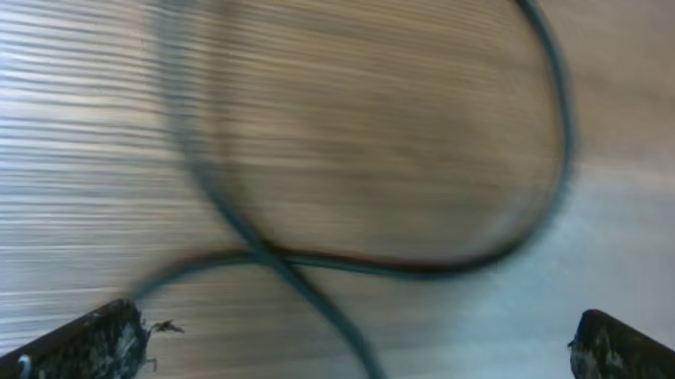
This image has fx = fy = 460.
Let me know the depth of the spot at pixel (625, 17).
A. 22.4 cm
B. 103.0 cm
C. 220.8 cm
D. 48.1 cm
A. 22.4 cm
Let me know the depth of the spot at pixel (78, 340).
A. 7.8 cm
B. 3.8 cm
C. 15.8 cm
A. 7.8 cm
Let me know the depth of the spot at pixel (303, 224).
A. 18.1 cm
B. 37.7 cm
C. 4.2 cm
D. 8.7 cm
A. 18.1 cm
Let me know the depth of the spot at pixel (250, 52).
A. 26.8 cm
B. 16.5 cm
B. 16.5 cm
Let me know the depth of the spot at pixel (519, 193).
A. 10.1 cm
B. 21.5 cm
B. 21.5 cm
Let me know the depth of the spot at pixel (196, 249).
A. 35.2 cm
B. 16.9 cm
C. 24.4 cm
B. 16.9 cm
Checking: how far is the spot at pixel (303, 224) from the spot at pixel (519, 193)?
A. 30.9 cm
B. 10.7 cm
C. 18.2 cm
B. 10.7 cm
